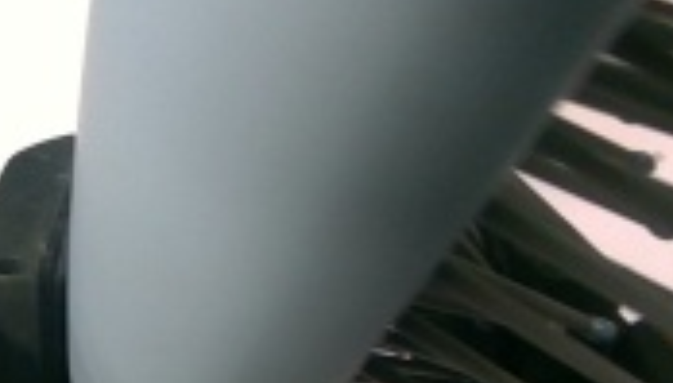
### the surface at (75, 90) vs the surface at (5, 257), which is further away
That would be the surface at (75, 90).

### the surface at (469, 353) vs the surface at (79, 52), which is further away
That would be the surface at (79, 52).

### the surface at (1, 365) vs the surface at (32, 90), which is further away
That would be the surface at (32, 90).

